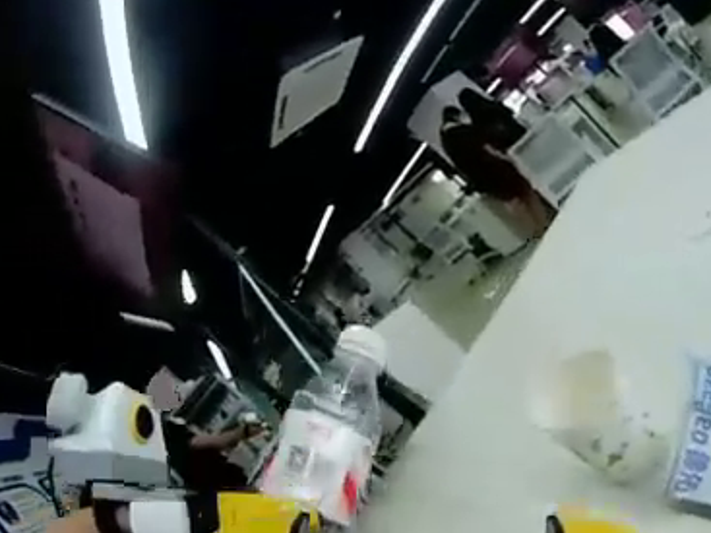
**Question:** What depth does the camera see the spot at column 498, row 293 at? Round it. Use a full sentence.
**Answer:** The distance from the camera to the spot at column 498, row 293 is 3.7 m.

**Question:** Tell me the distance from the viewpoint to the spot at column 287, row 47. Round it. Use a full sentence.
**Answer:** The spot at column 287, row 47 has a depth from the camera of 2.9 m.

**Question:** What's the depth to the spot at column 403, row 318? Round it. Use a full sentence.
**Answer:** The distance from the camera to the spot at column 403, row 318 is 2.2 m.

**Question:** Is the spot at column 566, row 107 less than 1 m from the camera? Answer yes or no.
**Answer:** No.

**Question:** How do the spot at column 411, row 342 and the spot at column 372, row 270 compare, which is closer to the camera? Use a full sentence.
**Answer:** The spot at column 411, row 342 and the spot at column 372, row 270 differ in depth, and the closer of them is the spot at column 411, row 342.

**Question:** Checking: how far is the spot at column 444, row 49 from my camera right now? Round it. Use a full sentence.
**Answer:** Looking through the camera, the spot at column 444, row 49 is about 5.2 m away.

**Question:** Roughly how far is the spot at column 411, row 342 from the spot at column 566, row 107 in the actual scene? Round it. Use a full sentence.
**Answer:** distance from the spot at column 411, row 342 to the spot at column 566, row 107 is roughly 2.5 m

**Question:** Taking depth into account, what's the distance between the spot at column 498, row 293 and the spot at column 372, row 270? Round it. Use a full sentence.
**Answer:** The vector from the spot at column 498, row 293 to the spot at column 372, row 270 has a length of 2.1 m.

